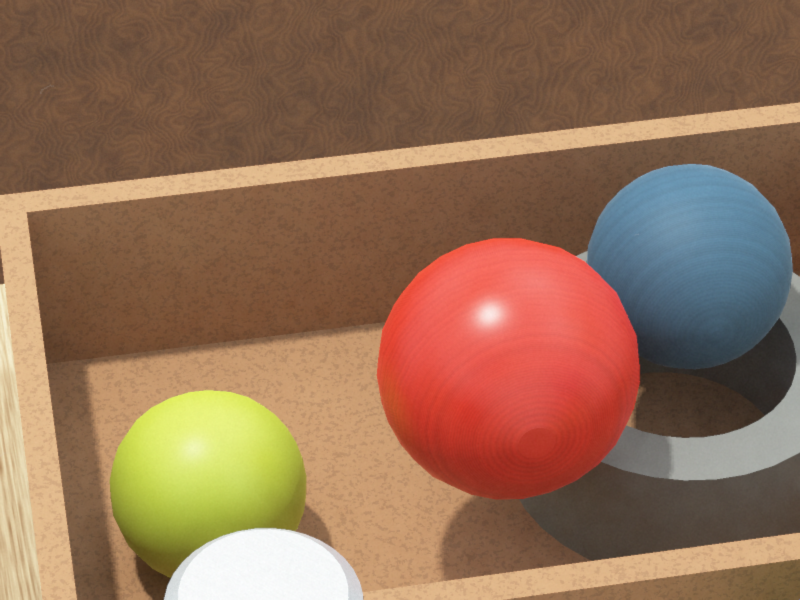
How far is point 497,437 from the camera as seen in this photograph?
2.795 ft

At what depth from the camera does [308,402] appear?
3.248ft

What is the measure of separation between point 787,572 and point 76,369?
10.97 inches

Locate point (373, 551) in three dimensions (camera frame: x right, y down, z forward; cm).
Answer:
(-0.9, 8.2, 94.2)

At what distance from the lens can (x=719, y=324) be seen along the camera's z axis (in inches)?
35.74

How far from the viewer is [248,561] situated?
76.7 cm

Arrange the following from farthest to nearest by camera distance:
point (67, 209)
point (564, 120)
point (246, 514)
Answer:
point (564, 120) > point (67, 209) > point (246, 514)

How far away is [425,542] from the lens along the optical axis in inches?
37.19

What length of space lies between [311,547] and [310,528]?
17.9cm

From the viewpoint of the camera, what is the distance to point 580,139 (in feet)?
3.214

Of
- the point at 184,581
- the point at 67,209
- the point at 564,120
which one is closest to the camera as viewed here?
the point at 184,581

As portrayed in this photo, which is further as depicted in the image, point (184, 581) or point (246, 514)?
point (246, 514)

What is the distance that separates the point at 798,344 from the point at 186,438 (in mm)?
205

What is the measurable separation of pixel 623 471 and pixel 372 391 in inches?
4.82

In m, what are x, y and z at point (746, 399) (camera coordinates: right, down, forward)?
(0.120, 0.034, 0.992)

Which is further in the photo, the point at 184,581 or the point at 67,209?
the point at 67,209

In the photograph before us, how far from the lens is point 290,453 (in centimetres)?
90.8

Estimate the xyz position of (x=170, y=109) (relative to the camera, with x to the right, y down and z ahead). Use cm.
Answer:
(-11.6, -9.6, 144.8)

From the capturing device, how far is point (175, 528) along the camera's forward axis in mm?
893

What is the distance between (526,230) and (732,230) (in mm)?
112

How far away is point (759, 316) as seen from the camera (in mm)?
913

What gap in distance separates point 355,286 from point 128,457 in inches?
5.28

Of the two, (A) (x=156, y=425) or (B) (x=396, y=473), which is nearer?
(A) (x=156, y=425)
